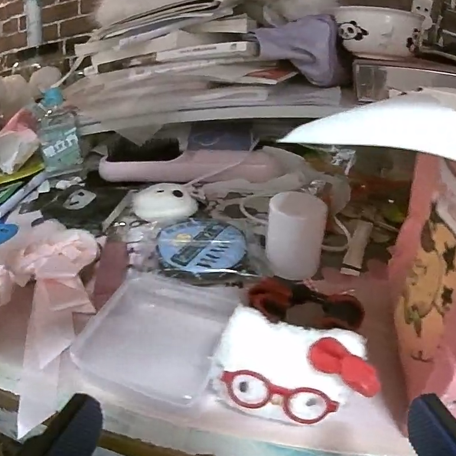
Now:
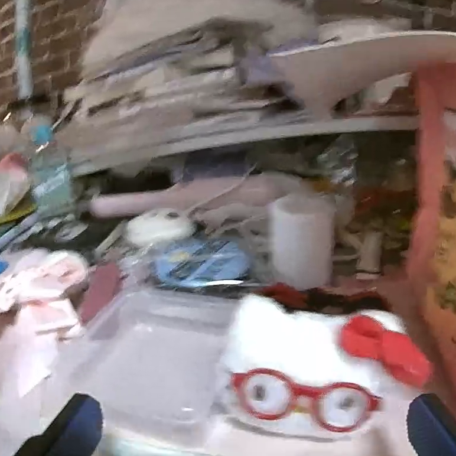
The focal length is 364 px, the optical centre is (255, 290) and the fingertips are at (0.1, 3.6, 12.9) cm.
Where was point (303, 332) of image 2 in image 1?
[282, 343]
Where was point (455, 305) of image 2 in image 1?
[416, 324]
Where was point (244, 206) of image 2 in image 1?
[246, 182]
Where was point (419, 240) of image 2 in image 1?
[402, 245]
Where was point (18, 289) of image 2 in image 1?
[34, 267]
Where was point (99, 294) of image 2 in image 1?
[109, 275]
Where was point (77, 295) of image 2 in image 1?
[88, 270]
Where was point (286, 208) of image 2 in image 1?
[282, 207]
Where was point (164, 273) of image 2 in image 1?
[167, 256]
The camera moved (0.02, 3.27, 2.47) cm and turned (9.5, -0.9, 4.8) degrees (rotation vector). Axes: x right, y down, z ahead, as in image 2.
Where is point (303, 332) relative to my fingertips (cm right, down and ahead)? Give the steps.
Match in image 1: (282, 343)
Lens distortion: small
Corrected for the turn = (282, 343) rotated by (-9.5, 0.9, -4.8) degrees = (296, 404)
Shift in y = 404 - 332 = 72 px
Pixels from centre = 404 - 290 = 114 px
Depth = (focal length * move down - pixels from centre * move ahead) / shift = (364 * 3.27 - 114 * 2.47) / 72 = (1190.28 - 281.58) / 72 = 908.7 / 72 = 12.6 cm
Right of the camera = (x - centre x) * depth / focal length = (303 - 255) * 12.6 / 364 = 1.7 cm
Down from the camera = (y - centre y) * depth / focal length = (332 - 290) * 12.6 / 364 = 1.5 cm
From the fingertips = (right, down, depth) - fingertips = (1.7, 1.5, 12.6) - (0.1, 3.6, 12.9) = (1.6, -2.1, -0.3) cm
Between the fingers? no
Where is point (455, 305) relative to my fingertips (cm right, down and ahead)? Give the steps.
Match in image 1: (416, 324)
Lens distortion: significant, but it mostly cancels in the depth
Corrected for the turn = (416, 324) rotated by (-9.5, 0.9, -4.8) degrees = (432, 372)
Shift in y = 372 - 305 = 67 px
Pixels from centre = 372 - 290 = 82 px
Depth = (focal length * move down - pixels from centre * move ahead) / shift = (364 * 3.27 - 82 * 2.47) / 67 = (1190.28 - 202.54) / 67 = 987.74 / 67 = 14.7 cm
Right of the camera: about 9.1 cm
Down from the camera: about 0.7 cm
From the fingertips = (right, down, depth) - fingertips = (9.1, 0.7, 14.7) - (0.1, 3.6, 12.9) = (9.0, -2.9, 1.8) cm
Between the fingers? no
